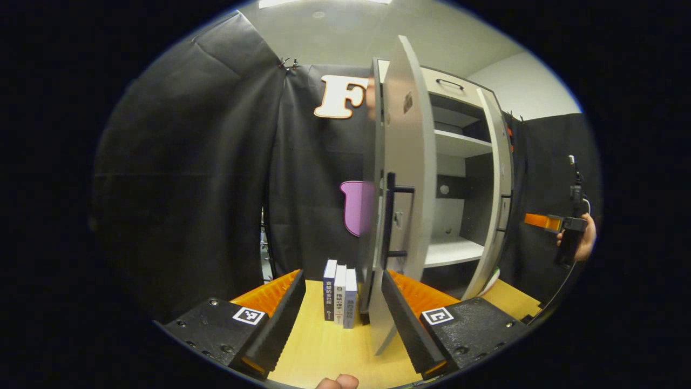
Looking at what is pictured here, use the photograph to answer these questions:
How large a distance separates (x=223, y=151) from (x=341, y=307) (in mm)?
655

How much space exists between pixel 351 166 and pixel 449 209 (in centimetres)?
50.3

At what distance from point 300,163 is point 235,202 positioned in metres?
0.352

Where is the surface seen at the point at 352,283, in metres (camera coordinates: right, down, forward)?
(0.025, 0.303, 0.473)

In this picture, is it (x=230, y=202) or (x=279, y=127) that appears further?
(x=279, y=127)

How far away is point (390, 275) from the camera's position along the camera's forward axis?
0.131 m

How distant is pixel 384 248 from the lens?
199 mm

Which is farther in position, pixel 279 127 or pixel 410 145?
pixel 279 127

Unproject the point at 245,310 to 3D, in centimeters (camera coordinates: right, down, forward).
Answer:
(-5.4, 7.0, 6.3)

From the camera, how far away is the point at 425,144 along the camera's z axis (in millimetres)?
165

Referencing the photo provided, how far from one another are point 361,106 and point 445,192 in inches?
23.06

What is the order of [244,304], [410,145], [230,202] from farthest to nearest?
[230,202] > [410,145] > [244,304]

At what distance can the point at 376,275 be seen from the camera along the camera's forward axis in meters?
0.411

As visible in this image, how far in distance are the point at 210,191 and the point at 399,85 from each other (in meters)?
0.504

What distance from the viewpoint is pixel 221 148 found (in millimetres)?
371

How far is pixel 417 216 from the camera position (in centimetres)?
18.5

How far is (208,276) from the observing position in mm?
306

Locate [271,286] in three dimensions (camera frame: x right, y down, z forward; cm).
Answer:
(-5.5, 7.7, 10.7)

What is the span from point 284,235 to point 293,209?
0.138 meters

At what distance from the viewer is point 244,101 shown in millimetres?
419

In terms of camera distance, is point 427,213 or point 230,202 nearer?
point 427,213

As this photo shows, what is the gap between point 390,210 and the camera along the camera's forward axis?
0.194 m

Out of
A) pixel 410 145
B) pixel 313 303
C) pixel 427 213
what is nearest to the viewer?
pixel 427 213
